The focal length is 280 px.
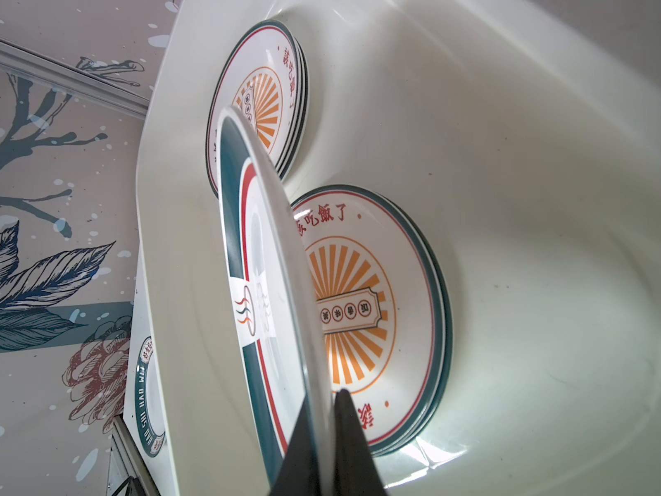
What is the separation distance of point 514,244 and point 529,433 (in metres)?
0.088

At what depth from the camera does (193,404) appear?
9.92 inches

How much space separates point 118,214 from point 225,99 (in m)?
0.526

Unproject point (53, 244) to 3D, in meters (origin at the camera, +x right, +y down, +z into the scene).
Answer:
(-0.605, -0.008, 0.600)

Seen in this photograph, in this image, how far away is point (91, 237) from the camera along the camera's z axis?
647mm

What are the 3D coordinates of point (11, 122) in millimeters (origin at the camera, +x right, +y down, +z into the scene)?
(-633, -233, 542)

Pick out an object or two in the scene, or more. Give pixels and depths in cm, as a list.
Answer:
- teal-rimmed plate [259, 240]: 17.8 cm

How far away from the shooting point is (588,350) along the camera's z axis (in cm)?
12.8

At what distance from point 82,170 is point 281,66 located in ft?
2.056

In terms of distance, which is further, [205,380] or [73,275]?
[73,275]

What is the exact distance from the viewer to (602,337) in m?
0.125

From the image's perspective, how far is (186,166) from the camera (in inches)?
15.27

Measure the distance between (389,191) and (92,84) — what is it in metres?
0.759

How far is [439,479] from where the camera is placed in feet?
0.539

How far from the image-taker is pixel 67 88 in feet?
1.928

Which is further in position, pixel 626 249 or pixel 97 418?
pixel 97 418

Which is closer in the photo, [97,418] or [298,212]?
[298,212]

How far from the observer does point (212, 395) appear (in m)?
0.264
